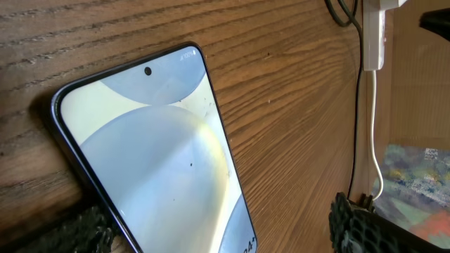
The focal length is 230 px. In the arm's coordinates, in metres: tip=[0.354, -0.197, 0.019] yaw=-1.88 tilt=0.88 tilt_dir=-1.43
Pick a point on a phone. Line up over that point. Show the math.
Phone: pixel (138, 124)
Spot straight below the gripper: (176, 186)
Offset right in the image ≈ -0.020 m
Offset up in the image ≈ 0.033 m
Image right, in the arm's axes = (cos(yaw), sin(yaw)) = (cos(-1.88), sin(-1.88)) = (-0.304, -0.953)
Image up, in the arm's axes = (-sin(yaw), cos(yaw)) = (0.953, -0.304)
Move = offset right × image right + offset up × image up = -0.020 × (-0.304, -0.953) + 0.033 × (0.953, -0.304) = (0.038, 0.009) m
Goal = tip + move = (0.354, -0.197) + (0.038, 0.009) = (0.392, -0.188) m
Distance to move = √(0.038² + 0.009²) = 0.039 m
Lined up already (within 0.02 m)? 0.039 ≥ 0.02, so no
